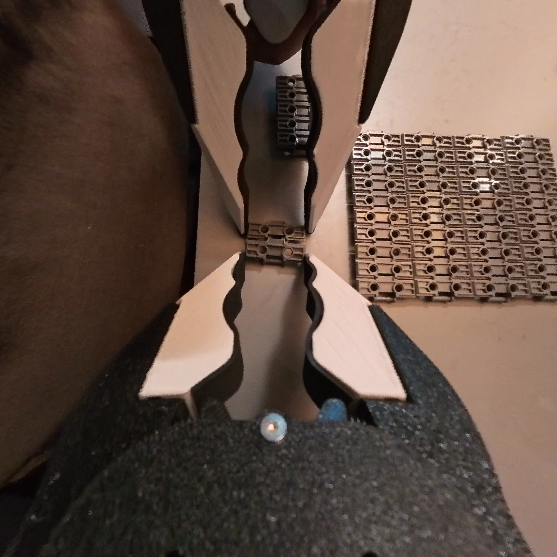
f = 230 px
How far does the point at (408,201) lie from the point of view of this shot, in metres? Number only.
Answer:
0.162
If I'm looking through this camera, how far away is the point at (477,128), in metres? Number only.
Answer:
0.184
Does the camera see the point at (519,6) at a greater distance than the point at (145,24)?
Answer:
Yes.
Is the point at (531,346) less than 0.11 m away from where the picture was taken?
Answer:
No.
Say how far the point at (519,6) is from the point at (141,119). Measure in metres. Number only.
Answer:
0.340
